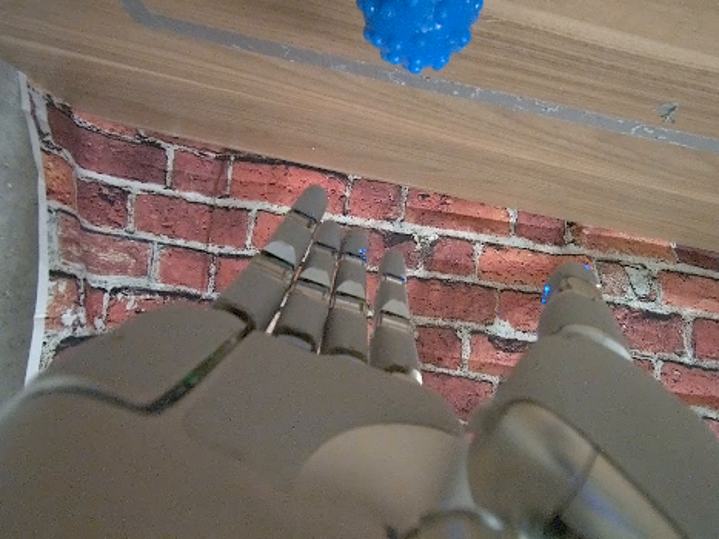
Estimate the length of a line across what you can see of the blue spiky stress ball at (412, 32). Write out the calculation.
Real size ≈ 5.2 cm
Edge pixels: (365, 32), (470, 32)
Size in the image = 470 − 365 = 105 px
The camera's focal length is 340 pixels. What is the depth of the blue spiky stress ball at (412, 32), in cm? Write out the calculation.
Depth = focal length × real size ÷ size in the image = 340 × 5.2 ÷ 105 = 16.8 cm
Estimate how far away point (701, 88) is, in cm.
23.9
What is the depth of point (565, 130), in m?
0.318
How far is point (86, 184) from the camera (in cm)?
50.1
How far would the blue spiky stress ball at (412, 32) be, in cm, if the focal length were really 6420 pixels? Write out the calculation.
Depth = focal length × real size ÷ size in the image = 6420 × 5.2 ÷ 105 = 317.9 cm
